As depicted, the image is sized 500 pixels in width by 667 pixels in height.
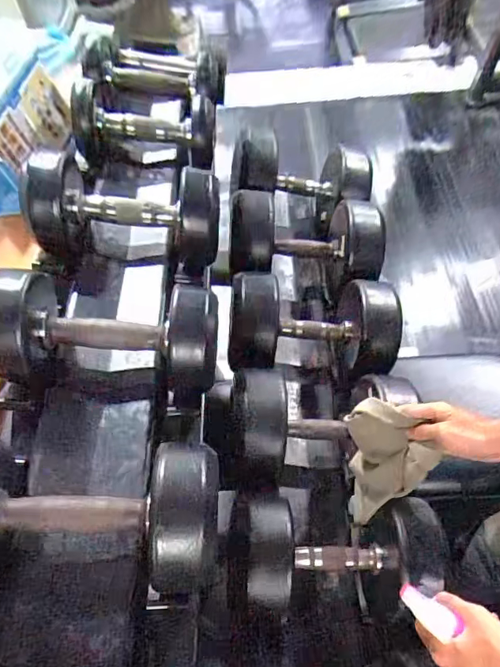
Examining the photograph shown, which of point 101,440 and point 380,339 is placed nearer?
point 101,440

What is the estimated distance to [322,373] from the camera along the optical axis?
2.932 ft

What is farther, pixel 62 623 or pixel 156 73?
pixel 156 73

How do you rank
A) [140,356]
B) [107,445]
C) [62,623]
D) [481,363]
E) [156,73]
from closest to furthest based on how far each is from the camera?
[62,623] < [107,445] < [140,356] < [156,73] < [481,363]

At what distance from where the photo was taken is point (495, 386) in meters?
1.039

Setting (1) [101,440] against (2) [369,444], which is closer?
(1) [101,440]

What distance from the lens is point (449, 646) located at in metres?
0.385

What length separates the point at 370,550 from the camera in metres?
0.600

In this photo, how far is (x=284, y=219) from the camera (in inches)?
47.76

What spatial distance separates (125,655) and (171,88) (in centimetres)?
87.0

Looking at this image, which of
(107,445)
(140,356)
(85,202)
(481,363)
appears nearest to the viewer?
(107,445)

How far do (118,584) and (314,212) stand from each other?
3.329 ft

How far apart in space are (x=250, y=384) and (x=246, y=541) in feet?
0.752

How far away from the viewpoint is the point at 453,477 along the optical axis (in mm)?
821

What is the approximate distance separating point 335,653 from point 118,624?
0.356 m

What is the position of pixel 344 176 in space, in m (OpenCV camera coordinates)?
(0.222, -0.343, 1.155)

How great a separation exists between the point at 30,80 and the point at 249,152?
1.317ft

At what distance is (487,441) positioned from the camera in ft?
1.611

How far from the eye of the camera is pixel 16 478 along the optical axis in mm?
461

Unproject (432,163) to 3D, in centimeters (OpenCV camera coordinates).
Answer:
(97.6, -86.0, 265.2)

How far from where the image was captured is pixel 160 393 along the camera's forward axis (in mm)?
522

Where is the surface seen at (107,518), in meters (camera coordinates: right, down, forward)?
(-0.126, 0.163, 0.390)

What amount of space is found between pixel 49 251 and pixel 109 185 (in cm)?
16.1
